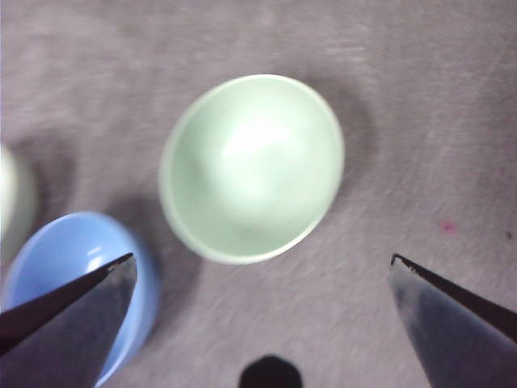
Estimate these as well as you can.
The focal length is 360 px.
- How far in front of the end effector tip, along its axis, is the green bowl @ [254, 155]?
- It's 0.187 m.
